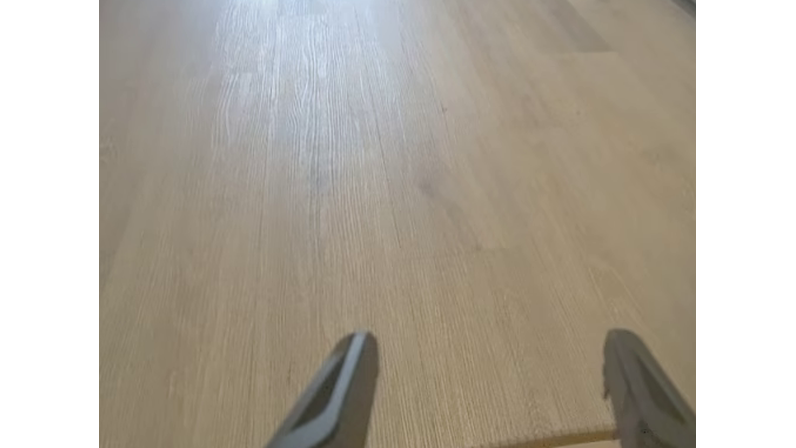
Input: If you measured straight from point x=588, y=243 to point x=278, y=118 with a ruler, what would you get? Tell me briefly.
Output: 0.600 m or so.
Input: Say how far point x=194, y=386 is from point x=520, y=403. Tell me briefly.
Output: Roughly 0.347 m.
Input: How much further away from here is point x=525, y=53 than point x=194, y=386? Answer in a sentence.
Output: Point x=525, y=53 is 0.600 m farther back.
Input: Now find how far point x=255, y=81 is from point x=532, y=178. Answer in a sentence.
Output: They're about 0.597 m apart.
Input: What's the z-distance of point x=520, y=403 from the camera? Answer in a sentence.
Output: That's 0.577 m.
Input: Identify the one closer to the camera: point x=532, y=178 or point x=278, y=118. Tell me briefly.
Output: Point x=532, y=178, it seems.
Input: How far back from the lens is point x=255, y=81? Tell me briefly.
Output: Estimated at 1.199 m.
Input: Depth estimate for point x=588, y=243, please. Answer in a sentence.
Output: It's roughly 0.761 m from the lens.
